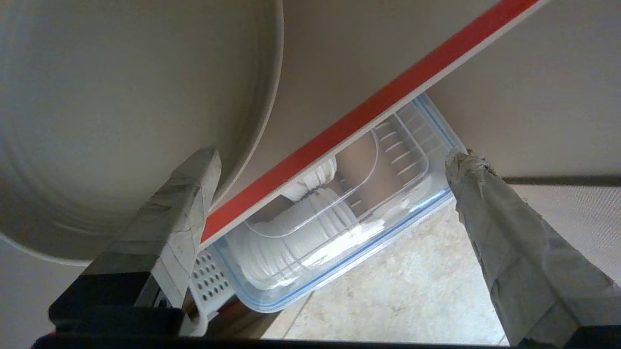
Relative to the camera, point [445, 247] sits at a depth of 60.5 cm.
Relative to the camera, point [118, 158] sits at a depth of 17.7 cm.
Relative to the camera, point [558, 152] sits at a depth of 22.2 cm.
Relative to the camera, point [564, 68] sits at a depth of 16.5 cm.
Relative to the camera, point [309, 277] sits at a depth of 35.4 cm.
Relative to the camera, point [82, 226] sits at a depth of 16.1 cm.
